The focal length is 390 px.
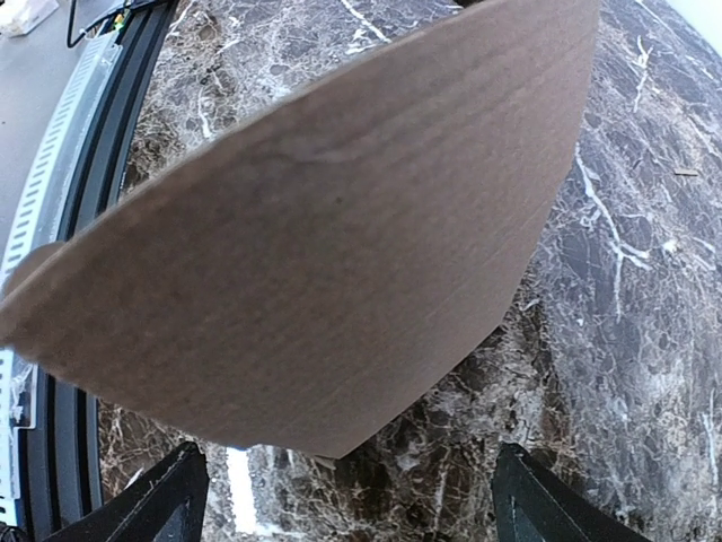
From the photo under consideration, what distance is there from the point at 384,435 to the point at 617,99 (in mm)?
322

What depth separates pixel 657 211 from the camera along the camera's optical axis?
0.692 ft

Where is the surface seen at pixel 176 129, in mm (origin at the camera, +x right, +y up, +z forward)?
(-138, 113, 272)

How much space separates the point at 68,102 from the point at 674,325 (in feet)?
1.854

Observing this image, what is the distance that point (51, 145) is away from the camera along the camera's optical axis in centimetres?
28.6

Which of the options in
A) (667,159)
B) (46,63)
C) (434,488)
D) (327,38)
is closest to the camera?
(434,488)

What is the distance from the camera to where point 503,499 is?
85 millimetres

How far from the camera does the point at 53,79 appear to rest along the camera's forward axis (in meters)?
0.343

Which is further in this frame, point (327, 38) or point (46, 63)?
point (46, 63)

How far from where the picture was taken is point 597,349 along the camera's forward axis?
0.181 metres

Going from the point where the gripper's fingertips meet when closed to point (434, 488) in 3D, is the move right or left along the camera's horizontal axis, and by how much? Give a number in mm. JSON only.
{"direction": "right", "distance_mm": 40}

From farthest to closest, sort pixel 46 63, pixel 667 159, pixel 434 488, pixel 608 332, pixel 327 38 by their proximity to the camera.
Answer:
pixel 46 63
pixel 327 38
pixel 667 159
pixel 608 332
pixel 434 488

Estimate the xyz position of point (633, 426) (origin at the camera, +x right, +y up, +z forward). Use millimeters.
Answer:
(155, -85, 161)

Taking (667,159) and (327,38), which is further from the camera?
(327,38)

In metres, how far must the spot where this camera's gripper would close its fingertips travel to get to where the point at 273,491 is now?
0.100

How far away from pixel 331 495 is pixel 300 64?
0.308m

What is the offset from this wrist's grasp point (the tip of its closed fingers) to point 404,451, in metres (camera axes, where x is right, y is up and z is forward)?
(0.026, -0.034, 0.077)

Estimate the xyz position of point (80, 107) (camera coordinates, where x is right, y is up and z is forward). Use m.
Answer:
(-0.275, 0.167, 0.304)

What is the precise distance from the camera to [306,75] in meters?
0.283

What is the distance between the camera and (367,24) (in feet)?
1.019

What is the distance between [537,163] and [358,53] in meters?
0.266

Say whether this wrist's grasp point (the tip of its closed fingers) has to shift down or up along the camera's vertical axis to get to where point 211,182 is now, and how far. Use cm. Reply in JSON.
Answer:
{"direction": "up", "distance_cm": 6.1}

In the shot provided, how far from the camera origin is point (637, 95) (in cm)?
25.9

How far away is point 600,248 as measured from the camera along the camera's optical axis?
204mm

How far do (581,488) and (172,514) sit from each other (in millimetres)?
187

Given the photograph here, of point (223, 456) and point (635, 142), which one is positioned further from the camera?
point (635, 142)

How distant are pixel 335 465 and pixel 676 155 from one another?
339 millimetres
